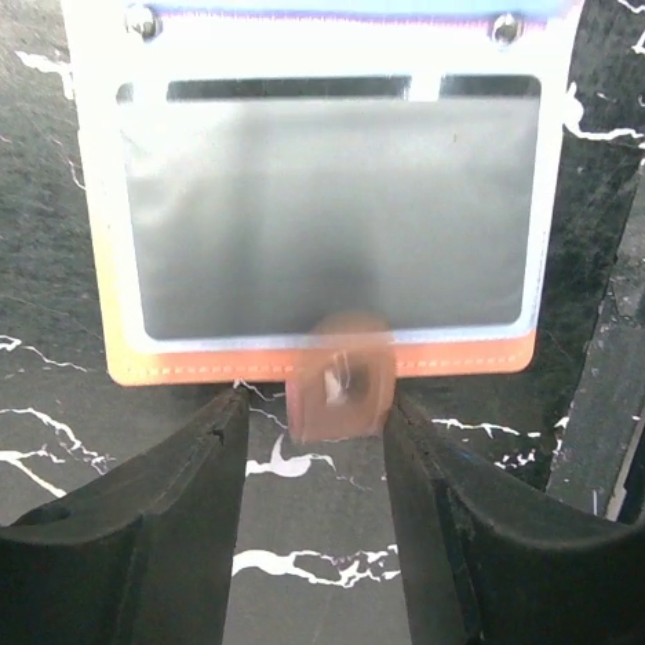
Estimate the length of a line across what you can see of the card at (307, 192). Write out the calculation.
Physical size ~ 10.4 cm
Opposite edges: (87, 192), (554, 192)
Apparent size = 554 - 87 = 467 px
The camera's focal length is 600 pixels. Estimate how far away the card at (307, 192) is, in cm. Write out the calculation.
Depth = focal length * physical size / apparent size = 600 * 10.4 / 467 = 13.4 cm
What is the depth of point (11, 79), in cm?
12.1
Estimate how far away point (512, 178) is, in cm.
13.3
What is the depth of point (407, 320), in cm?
14.0
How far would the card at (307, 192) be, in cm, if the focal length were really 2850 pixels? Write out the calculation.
Depth = focal length * physical size / apparent size = 2850 * 10.4 / 467 = 63.5 cm
